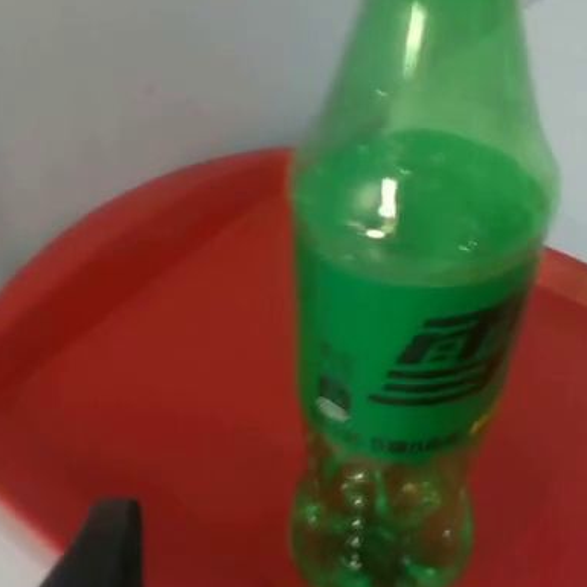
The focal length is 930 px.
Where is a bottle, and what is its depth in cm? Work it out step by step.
Position in the image: (424, 171)
Opposite edges: (298, 272), (534, 272)
Span in the image = 534 − 298 = 236 px
True span ≈ 5.3 cm
Depth = focal length × true span / span in the image = 930 × 5.3 / 236 = 20.9 cm
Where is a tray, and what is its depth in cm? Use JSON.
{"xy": [125, 369], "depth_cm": 40.8}
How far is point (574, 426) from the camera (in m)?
0.37
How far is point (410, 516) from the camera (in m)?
0.28
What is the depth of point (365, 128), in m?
0.20
